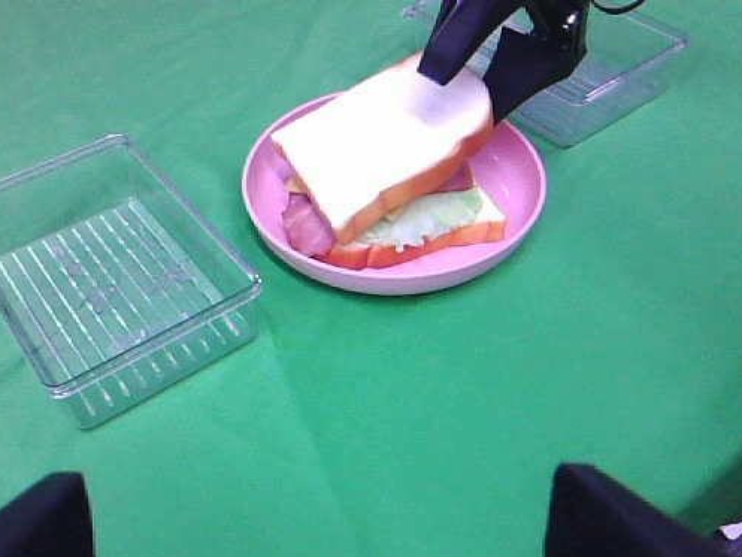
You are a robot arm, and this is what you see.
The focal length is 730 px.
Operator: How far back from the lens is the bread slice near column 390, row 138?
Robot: around 18.9 in
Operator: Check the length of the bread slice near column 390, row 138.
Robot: around 5.2 in
